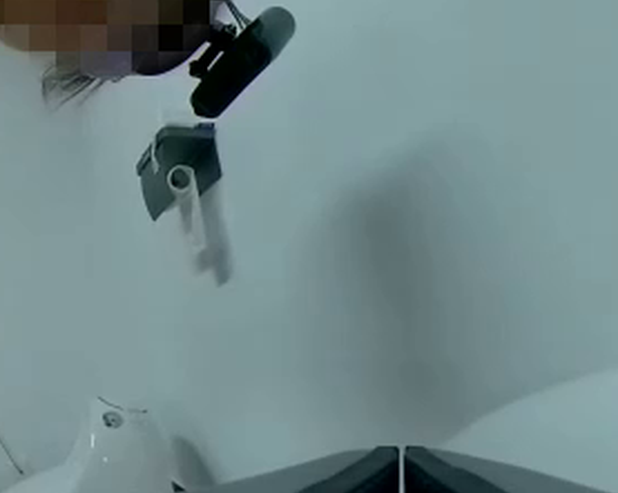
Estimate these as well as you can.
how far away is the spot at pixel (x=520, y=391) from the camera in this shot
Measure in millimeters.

298 millimeters

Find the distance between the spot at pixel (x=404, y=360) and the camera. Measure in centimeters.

41.1 centimeters

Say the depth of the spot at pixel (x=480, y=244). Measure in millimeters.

325 millimeters

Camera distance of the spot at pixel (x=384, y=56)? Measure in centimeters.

39.0 centimeters

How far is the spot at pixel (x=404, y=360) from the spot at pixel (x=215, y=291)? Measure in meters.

0.464 meters

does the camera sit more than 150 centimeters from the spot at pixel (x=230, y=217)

No

